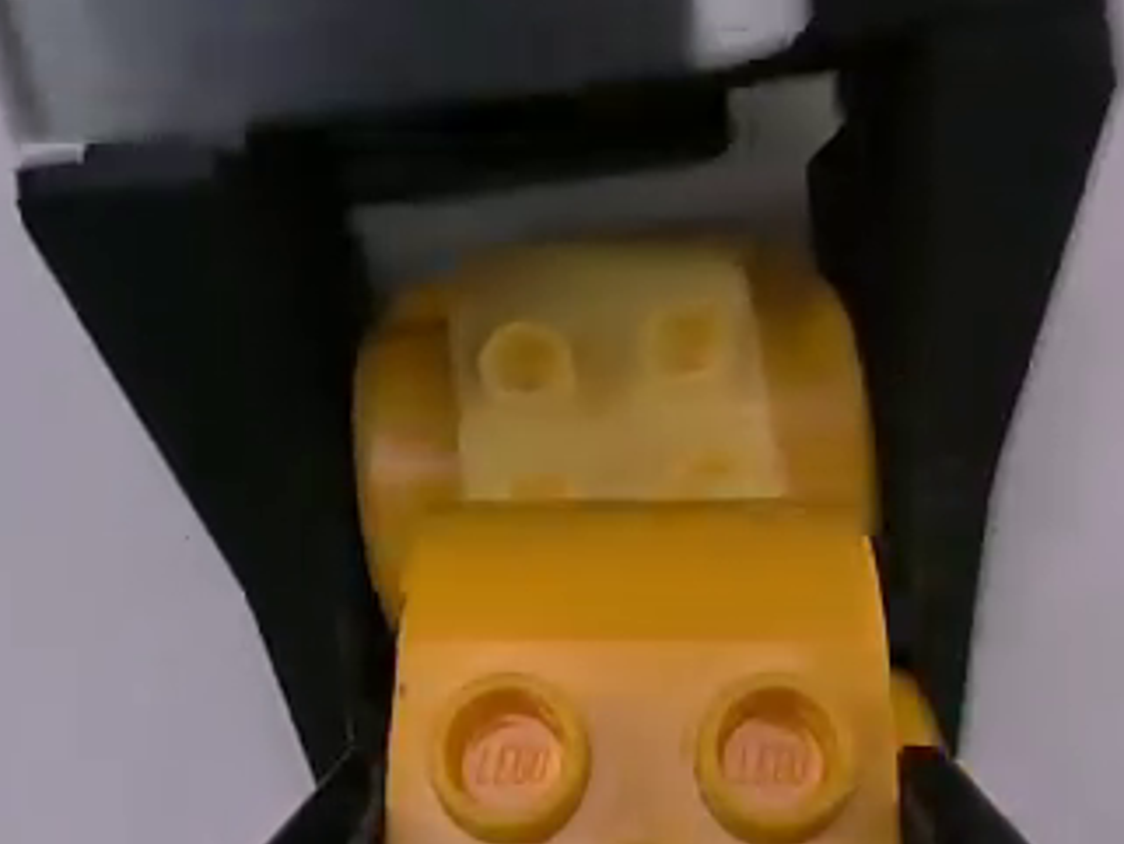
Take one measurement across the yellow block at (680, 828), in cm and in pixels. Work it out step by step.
True size ~ 3.2 cm
Edge pixels: (390, 828), (894, 828)
Apparent size = 894 - 390 = 504 px
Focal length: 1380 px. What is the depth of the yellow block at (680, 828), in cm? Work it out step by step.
Distance from the camera = focal length * true size / apparent size = 1380 * 3.2 / 504 = 8.8 cm
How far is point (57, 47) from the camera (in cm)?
7.2
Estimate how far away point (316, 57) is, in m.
0.07
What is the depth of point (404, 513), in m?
0.13
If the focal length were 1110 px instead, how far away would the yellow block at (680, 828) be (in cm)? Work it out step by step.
Distance from the camera = focal length * true size / apparent size = 1110 * 3.2 / 504 = 7.0 cm
